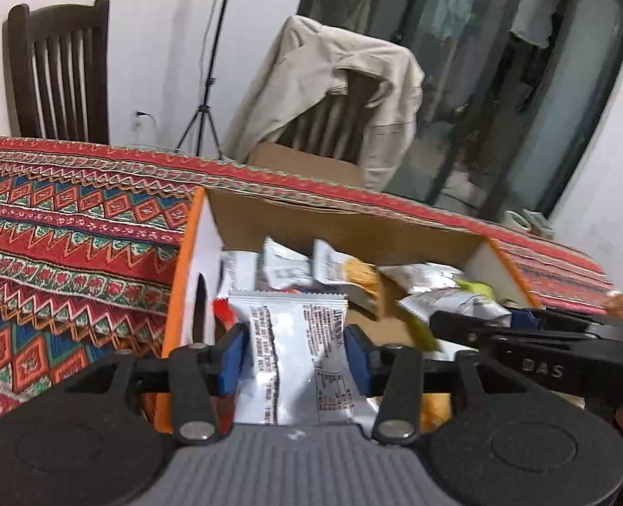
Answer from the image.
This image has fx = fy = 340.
**Give me the direct distance from point (x=307, y=130) to point (x=123, y=39). (Unit: centimeters)**
74.5

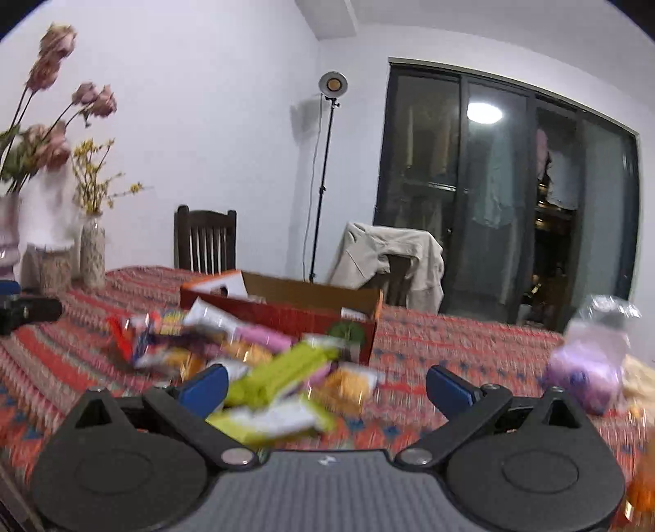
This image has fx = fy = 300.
**Give me the direct distance from point (x=366, y=376) to point (x=326, y=125). (Unit: centimeters)**
195.5

